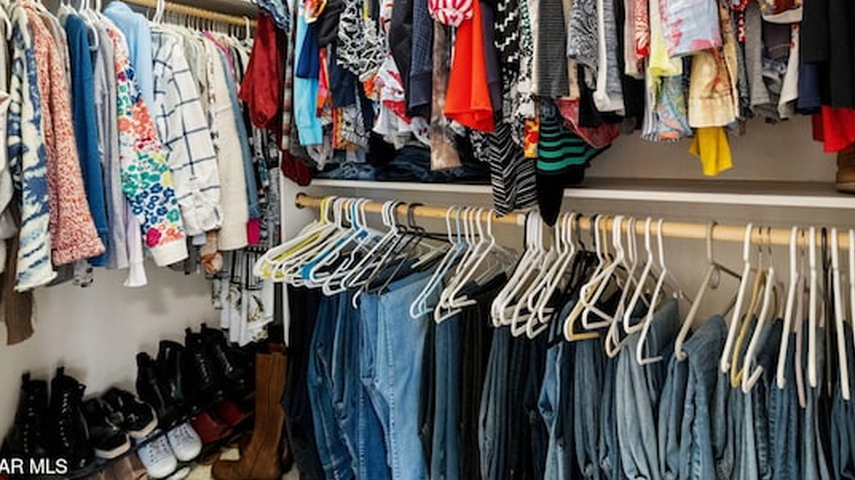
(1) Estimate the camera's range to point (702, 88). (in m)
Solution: The camera is 0.860 metres from point (702, 88).
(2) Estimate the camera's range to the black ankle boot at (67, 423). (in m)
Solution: The camera is 1.383 metres from the black ankle boot at (67, 423).
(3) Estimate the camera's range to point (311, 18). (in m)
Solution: The camera is 1.229 metres from point (311, 18).
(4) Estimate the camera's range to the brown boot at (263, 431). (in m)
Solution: The camera is 1.528 metres from the brown boot at (263, 431).
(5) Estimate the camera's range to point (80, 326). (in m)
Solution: The camera is 1.547 metres from point (80, 326).
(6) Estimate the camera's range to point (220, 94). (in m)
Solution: The camera is 1.397 metres from point (220, 94).
